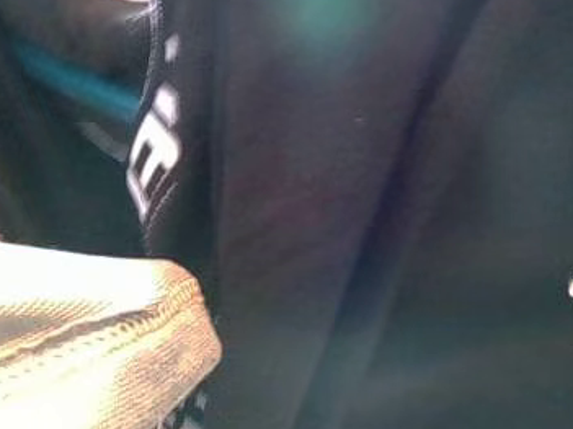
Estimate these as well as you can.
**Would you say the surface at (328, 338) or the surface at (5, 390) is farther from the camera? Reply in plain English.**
For the surface at (328, 338) versus the surface at (5, 390), the deeper object is the surface at (328, 338).

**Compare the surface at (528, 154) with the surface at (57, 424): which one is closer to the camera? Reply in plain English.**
In this photo, of the surface at (528, 154) and the surface at (57, 424), the one closer to the camera is the surface at (57, 424).

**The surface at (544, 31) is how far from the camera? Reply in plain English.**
Along the camera's viewing axis, the surface at (544, 31) is 89mm out.

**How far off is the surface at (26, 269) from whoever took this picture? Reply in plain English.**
The distance from the camera to the surface at (26, 269) is 74mm.

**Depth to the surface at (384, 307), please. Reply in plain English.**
The picture puts the surface at (384, 307) at a depth of 121mm.

